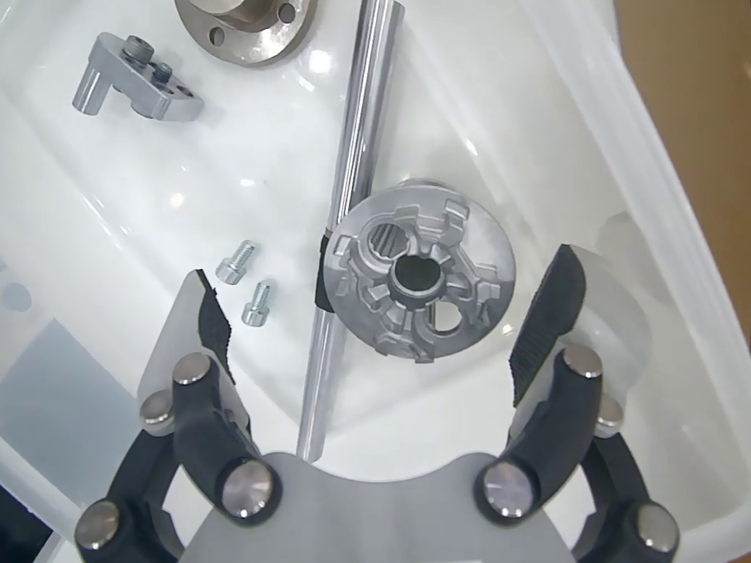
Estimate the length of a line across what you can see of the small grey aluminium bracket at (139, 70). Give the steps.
True size ≈ 3.0 cm
Edges: (137, 112), (142, 40)
Apparent size = sqrt((142 - 137)^2 + (112 - 40)^2) = 72 px
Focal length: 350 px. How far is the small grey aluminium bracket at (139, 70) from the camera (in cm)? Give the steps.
Distance from the camera = focal length * true size / apparent size = 350 * 3.0 / 72 = 14.6 cm
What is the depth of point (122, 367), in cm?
21.2
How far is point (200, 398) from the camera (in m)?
0.073
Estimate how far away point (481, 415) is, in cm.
19.3
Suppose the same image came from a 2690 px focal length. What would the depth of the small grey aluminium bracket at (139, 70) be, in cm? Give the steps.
Distance from the camera = focal length * true size / apparent size = 2690 * 3.0 / 72 = 112.1 cm
